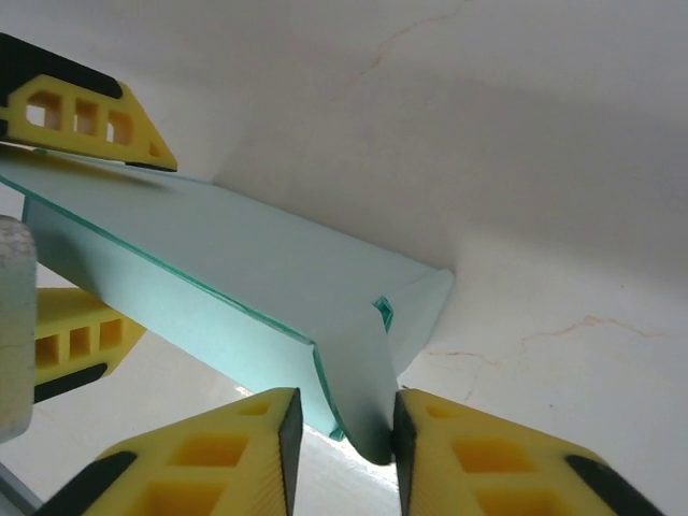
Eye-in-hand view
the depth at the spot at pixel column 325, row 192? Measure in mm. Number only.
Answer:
230
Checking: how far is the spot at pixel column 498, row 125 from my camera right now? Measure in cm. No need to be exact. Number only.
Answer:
20
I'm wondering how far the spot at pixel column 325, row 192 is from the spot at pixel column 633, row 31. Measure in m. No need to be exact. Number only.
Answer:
0.16
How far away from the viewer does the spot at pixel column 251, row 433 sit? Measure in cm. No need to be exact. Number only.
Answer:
7
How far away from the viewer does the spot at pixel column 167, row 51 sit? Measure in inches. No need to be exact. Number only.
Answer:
11
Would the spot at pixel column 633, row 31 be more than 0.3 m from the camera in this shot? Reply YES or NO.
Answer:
NO
